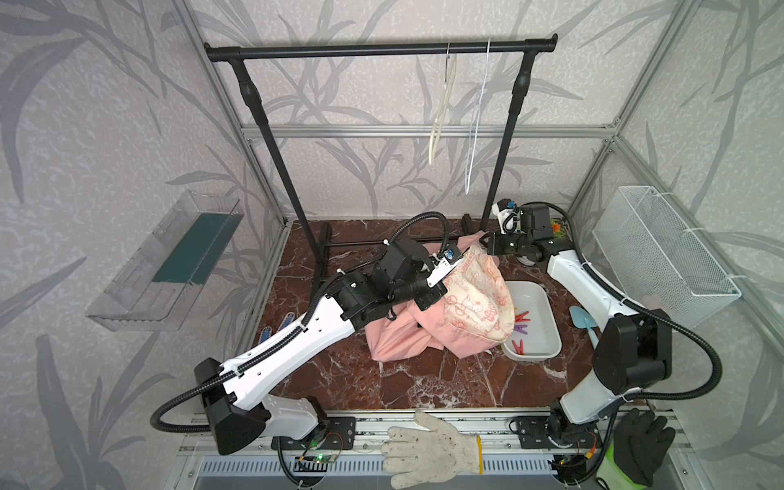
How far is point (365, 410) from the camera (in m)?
0.795
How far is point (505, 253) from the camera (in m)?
0.784
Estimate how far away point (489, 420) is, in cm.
78.4
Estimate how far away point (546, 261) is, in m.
0.626
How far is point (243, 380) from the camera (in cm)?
40.0
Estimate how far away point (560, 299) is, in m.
1.001
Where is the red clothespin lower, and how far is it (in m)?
(518, 349), 0.879 m
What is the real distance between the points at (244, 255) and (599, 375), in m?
1.036
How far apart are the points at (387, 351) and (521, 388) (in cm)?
39.7
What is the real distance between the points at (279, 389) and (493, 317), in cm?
61.1
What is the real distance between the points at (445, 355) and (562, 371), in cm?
33.2
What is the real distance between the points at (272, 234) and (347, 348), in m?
0.607
